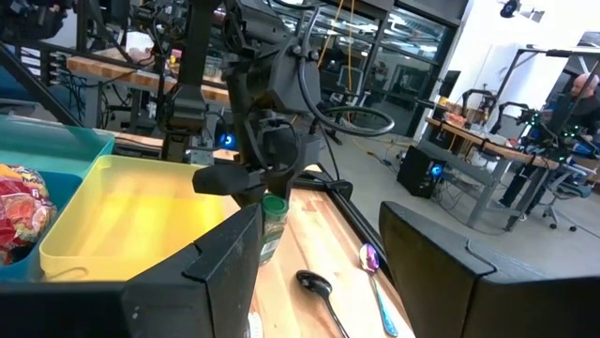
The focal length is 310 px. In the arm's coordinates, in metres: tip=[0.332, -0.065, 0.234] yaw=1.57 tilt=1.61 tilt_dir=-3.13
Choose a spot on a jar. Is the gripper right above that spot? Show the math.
Jar: pixel (272, 225)
Spot straight below the gripper: below the picture
Offset right in the picture ≈ -0.010 m
Offset up in the picture ≈ 0.272 m
Picture right, in the arm's axes = (cos(yaw), sin(yaw)) = (cos(1.57), sin(1.57)) = (0.001, 1.000)
Picture up, in the arm's axes = (-sin(yaw), cos(yaw)) = (-1.000, 0.001)
Move = offset right · picture right + offset up · picture up = -0.010 · (0.001, 1.000) + 0.272 · (-1.000, 0.001) = (-0.272, -0.010) m
Goal = tip + move = (0.332, -0.065) + (-0.272, -0.010) = (0.060, -0.075) m
Length of the move = √((-0.272)² + (-0.010)²) = 0.272 m
Lined up (within 0.02 m)? 0.272 ≥ 0.02, so no
